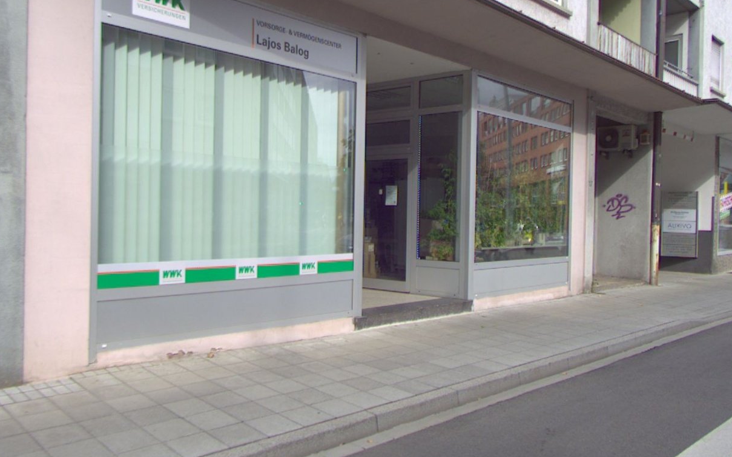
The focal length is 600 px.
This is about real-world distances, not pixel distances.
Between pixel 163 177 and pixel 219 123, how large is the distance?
80cm

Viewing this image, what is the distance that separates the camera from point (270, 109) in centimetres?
623

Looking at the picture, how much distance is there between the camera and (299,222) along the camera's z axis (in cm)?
662

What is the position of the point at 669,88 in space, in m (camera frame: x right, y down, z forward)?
(5.76, -2.59, 12.10)

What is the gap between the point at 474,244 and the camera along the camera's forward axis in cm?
889

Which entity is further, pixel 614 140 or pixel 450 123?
pixel 614 140

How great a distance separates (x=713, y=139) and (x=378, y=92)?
1180 centimetres

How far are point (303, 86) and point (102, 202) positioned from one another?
2692 millimetres

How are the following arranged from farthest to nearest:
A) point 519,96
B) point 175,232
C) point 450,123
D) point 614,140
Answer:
point 614,140 → point 450,123 → point 519,96 → point 175,232

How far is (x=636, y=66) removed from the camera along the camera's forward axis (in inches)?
510

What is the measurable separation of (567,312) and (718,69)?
1226cm

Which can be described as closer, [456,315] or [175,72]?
[175,72]

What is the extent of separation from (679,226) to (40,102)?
17750 millimetres

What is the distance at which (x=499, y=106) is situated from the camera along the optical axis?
9.28m

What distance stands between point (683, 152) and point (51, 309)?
59.4 feet

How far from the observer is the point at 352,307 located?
707 cm

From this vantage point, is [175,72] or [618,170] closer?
[175,72]

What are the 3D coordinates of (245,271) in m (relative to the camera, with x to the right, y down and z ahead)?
(-1.22, 0.42, 5.97)

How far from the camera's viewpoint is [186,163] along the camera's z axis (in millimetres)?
5570

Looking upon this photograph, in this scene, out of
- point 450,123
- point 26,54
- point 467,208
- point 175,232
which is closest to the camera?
point 26,54

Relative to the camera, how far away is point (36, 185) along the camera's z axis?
4.44 metres

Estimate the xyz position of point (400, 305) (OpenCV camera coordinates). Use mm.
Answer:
(424, 942, 7731)

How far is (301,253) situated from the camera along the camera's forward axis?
21.3 feet
